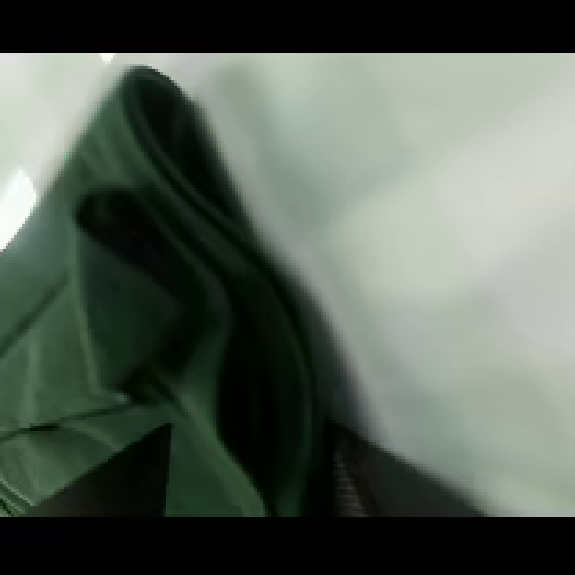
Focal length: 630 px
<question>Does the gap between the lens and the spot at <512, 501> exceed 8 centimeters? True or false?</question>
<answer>True.</answer>
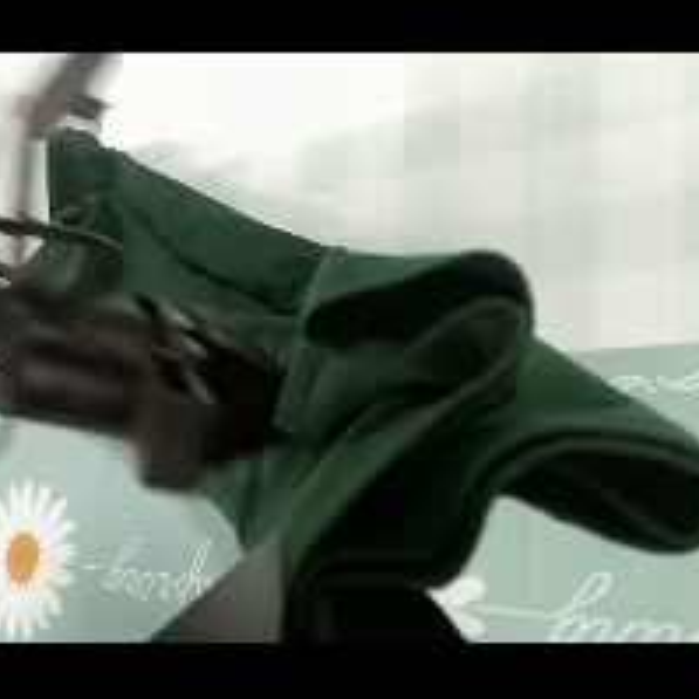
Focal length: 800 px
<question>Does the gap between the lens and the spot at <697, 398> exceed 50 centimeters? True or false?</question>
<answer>False.</answer>
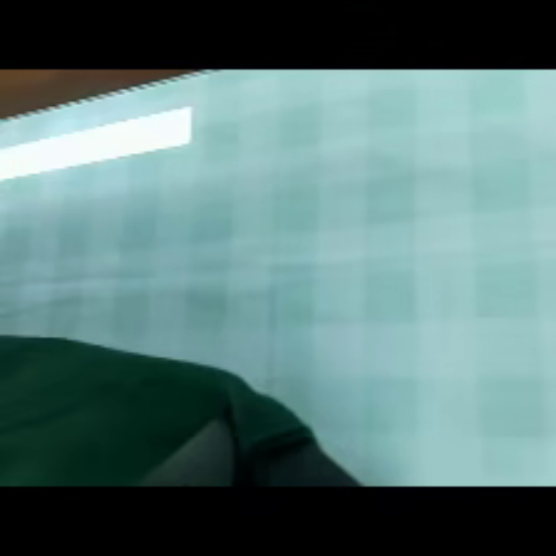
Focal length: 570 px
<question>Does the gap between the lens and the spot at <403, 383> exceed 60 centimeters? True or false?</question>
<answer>False.</answer>
